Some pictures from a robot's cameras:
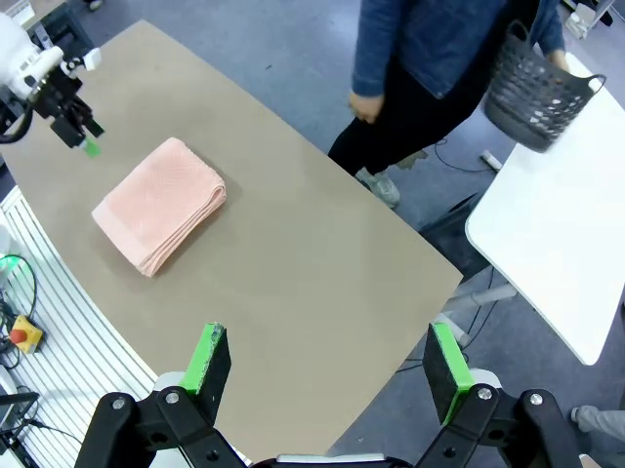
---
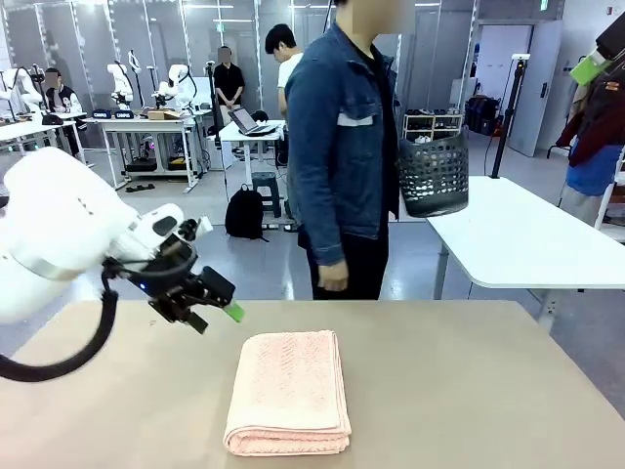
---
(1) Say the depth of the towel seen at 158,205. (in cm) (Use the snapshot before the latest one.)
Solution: 66.3 cm.
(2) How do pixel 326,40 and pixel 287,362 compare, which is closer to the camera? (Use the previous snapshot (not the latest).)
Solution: Pixel 287,362.
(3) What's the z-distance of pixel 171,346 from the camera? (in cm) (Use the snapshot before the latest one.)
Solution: 64.5 cm.
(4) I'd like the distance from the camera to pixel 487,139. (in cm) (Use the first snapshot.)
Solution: 203.1 cm.
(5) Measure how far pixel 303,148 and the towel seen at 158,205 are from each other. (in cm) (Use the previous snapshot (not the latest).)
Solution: 34.9 cm.
